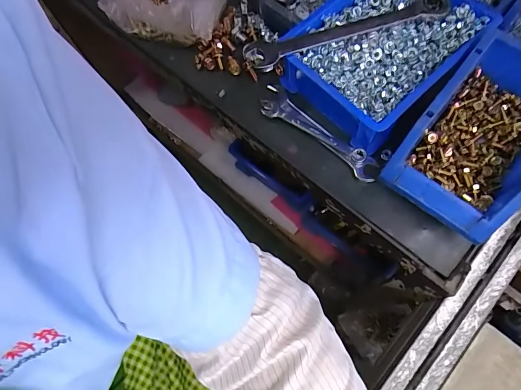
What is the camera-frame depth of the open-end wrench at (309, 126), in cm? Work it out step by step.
Opposite edges: (266, 97), (378, 173)
Actual span across the view ≈ 15.0 cm
Apparent span = √((378 − 266)² + (173 − 97)²) = 135 px
Focal length ≈ 380 px
Distance from the camera = focal length × actual span ÷ apparent span = 380 × 15.0 ÷ 135 = 42.2 cm
